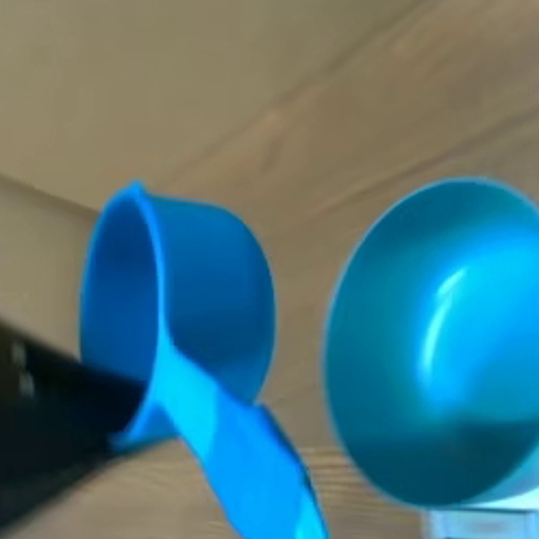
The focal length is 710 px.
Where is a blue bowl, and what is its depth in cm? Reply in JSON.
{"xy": [453, 329], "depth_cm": 42.7}
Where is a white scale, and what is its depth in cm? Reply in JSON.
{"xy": [487, 537], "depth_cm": 38.6}
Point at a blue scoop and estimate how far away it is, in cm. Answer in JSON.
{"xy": [179, 314], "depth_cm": 20.7}
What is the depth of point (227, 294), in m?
0.221
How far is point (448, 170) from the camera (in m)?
0.530
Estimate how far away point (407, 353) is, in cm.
43.3
